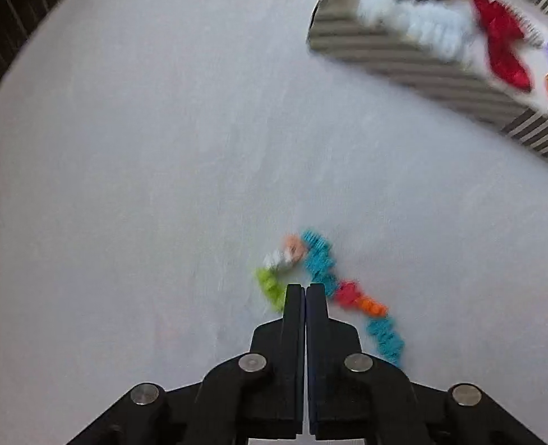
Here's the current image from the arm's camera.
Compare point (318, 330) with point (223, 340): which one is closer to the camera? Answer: point (318, 330)
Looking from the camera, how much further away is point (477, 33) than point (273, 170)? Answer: 2.3 inches
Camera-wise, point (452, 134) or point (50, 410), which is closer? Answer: point (50, 410)
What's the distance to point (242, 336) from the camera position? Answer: 5.7 inches
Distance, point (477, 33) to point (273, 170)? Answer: 9.0 inches
